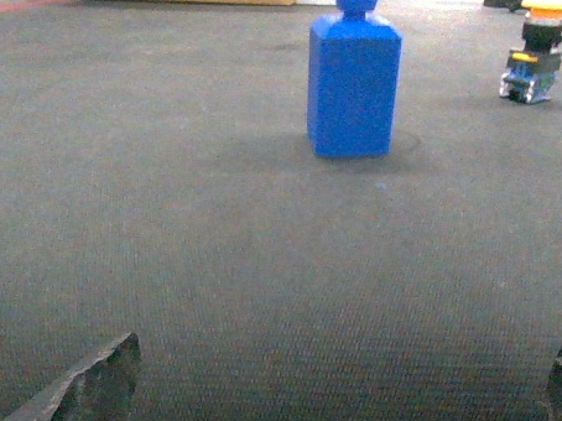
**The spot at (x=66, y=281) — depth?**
20 centimetres

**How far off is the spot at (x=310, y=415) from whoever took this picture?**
17 centimetres

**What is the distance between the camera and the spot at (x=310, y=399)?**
17 centimetres

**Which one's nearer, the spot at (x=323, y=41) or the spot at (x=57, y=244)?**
the spot at (x=57, y=244)

